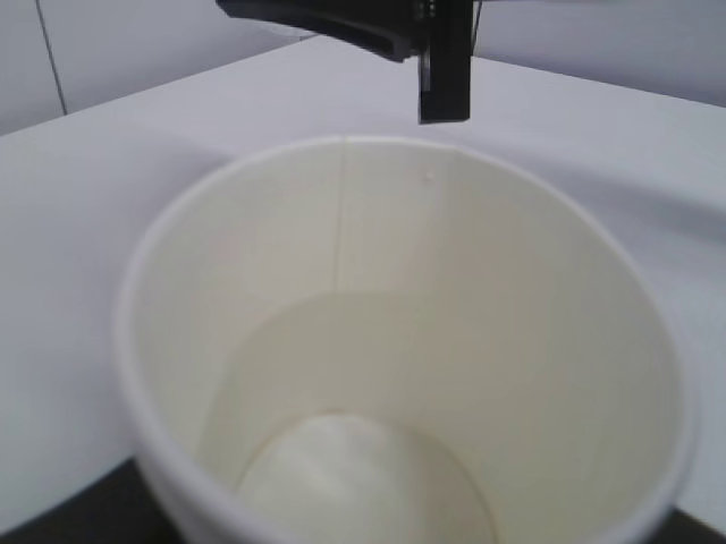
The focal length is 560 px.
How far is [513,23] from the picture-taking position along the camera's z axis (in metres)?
0.63

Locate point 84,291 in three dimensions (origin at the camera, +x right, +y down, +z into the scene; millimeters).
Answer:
(-123, 17, 249)

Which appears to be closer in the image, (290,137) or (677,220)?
(677,220)

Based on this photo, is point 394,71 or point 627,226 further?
point 394,71

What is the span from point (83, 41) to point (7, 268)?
9.41 inches

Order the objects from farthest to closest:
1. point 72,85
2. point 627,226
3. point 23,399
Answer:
point 72,85 → point 627,226 → point 23,399

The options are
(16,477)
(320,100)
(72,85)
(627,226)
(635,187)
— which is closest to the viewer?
(16,477)

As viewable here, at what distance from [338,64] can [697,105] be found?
13.90 inches

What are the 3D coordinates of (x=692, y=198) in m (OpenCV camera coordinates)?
(0.214, -0.035, 0.365)

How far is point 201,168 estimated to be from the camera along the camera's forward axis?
35.8cm

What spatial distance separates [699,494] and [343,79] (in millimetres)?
454

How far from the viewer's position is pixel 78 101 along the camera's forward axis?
436 millimetres

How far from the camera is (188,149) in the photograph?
1.251ft

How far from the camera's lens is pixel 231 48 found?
56.2 cm

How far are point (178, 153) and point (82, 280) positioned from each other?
0.466 ft

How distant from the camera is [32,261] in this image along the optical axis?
0.26m

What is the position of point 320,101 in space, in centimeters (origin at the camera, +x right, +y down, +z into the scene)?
(-3.7, -13.1, 48.2)

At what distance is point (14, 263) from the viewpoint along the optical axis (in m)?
0.26

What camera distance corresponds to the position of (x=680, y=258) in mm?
301

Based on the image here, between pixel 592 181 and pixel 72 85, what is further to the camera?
pixel 72 85

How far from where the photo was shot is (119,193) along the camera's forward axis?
0.32 metres

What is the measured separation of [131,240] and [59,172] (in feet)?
0.32

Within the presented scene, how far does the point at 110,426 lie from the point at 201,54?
16.76 inches
